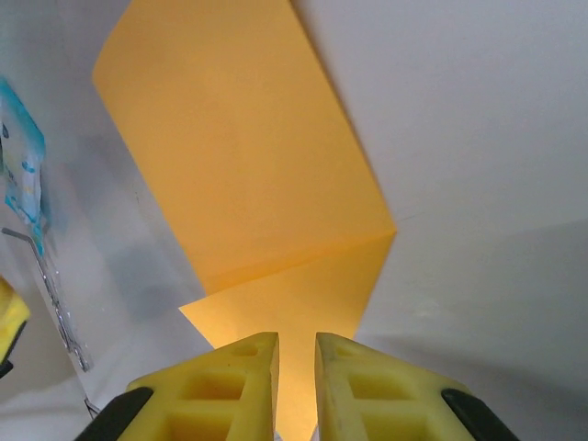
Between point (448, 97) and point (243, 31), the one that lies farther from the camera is point (243, 31).
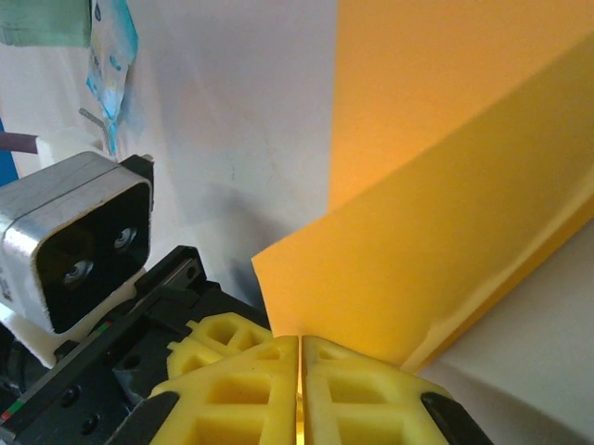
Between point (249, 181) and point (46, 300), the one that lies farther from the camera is point (249, 181).
